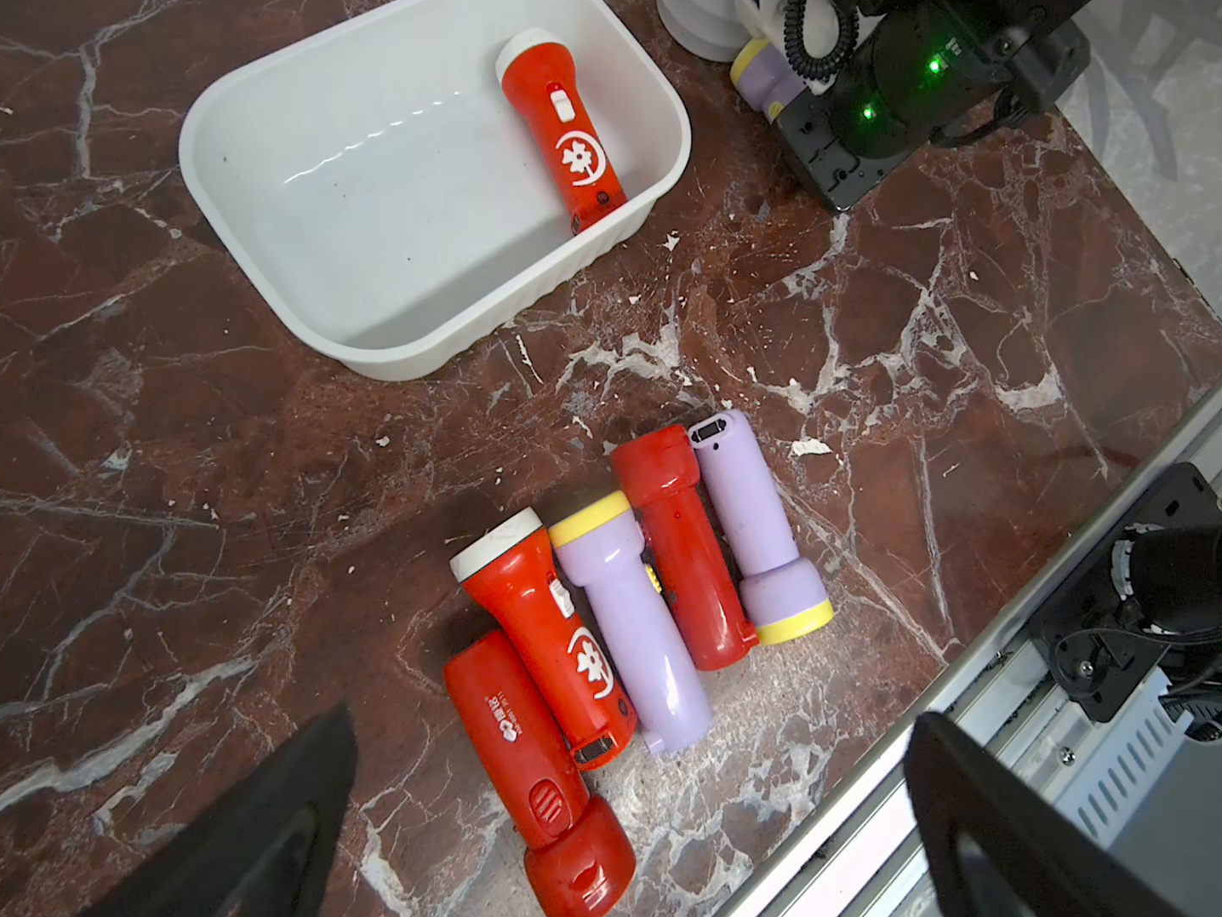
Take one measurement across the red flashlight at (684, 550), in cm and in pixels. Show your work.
Actual size ~ 3.5 cm
Edges: (655, 562), (716, 539)
Apparent size = sqrt((716 - 655)**2 + (562 - 539)**2) = 65 px
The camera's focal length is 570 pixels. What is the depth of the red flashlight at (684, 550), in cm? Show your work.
Depth = focal length * actual size / apparent size = 570 * 3.5 / 65 = 30.7 cm
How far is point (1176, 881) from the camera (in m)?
0.350
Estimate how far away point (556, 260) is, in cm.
29.3
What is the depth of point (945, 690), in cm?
35.0
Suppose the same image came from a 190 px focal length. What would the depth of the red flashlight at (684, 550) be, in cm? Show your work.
Depth = focal length * actual size / apparent size = 190 * 3.5 / 65 = 10.2 cm
